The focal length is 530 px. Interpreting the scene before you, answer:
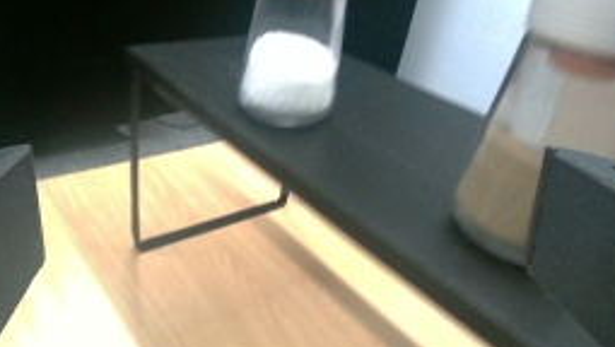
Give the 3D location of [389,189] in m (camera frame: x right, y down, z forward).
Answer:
(0.045, 0.008, 0.306)

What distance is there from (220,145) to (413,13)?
3.911ft

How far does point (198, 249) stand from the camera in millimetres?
632

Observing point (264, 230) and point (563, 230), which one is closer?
point (563, 230)

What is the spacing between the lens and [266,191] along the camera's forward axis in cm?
77.2

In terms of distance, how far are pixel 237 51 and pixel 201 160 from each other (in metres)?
0.360

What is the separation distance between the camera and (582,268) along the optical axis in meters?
0.091

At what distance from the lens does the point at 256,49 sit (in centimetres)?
33.0

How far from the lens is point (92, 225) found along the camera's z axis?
0.630 meters

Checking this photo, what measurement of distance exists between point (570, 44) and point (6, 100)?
143.7cm

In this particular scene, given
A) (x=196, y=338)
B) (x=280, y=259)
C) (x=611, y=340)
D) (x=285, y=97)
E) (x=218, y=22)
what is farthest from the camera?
(x=218, y=22)

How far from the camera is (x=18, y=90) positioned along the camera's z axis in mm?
1320

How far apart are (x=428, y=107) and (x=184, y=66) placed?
0.203m

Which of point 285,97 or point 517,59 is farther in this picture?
point 285,97

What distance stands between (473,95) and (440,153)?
1582 millimetres

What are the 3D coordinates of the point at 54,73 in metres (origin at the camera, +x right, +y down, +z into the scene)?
(-0.702, -0.276, 1.360)

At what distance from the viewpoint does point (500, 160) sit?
0.245 m

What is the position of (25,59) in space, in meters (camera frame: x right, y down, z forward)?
(-0.751, -0.303, 1.292)

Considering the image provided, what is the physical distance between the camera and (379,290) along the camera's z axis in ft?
2.070

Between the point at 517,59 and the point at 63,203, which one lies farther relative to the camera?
the point at 63,203

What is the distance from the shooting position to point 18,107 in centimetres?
134.0

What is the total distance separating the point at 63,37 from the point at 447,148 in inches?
50.13

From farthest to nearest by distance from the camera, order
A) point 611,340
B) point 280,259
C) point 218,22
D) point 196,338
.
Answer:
point 218,22 > point 280,259 > point 196,338 > point 611,340
